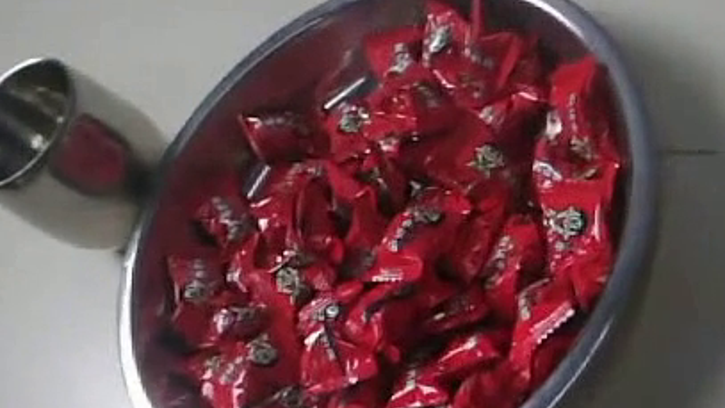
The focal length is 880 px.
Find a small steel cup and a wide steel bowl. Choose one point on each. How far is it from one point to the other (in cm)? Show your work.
Small steel cup: pixel (56, 146), depth ≈ 38.0 cm
Wide steel bowl: pixel (314, 48), depth ≈ 39.9 cm
Difference across the image ≈ 11.8 cm
Depth difference = 39.9 - 38.0 = 1.9 cm
Distance = sqrt(difference across the image^2 + depth difference^2) = sqrt(11.8^2 + 1.9^2) = 12.0 cm
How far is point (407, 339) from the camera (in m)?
0.32
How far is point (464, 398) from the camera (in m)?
0.29
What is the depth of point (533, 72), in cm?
35.3
